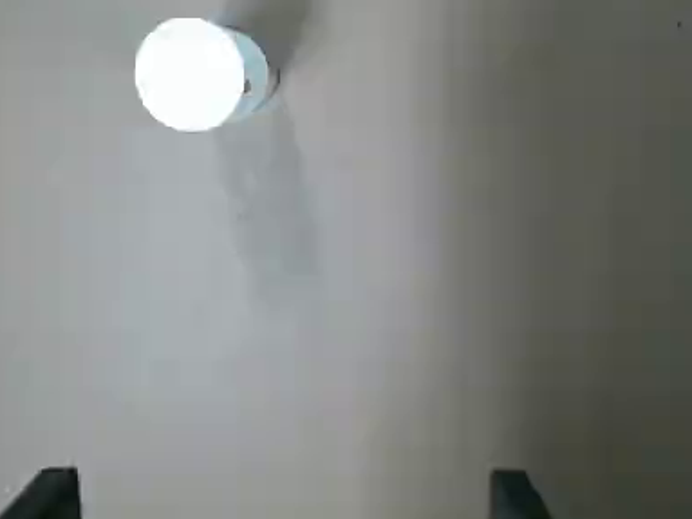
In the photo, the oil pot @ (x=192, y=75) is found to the left of the gripper.
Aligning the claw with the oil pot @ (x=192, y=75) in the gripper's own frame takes 0.068m left and 0.117m up.
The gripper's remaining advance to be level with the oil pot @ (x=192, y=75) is 0.237m.
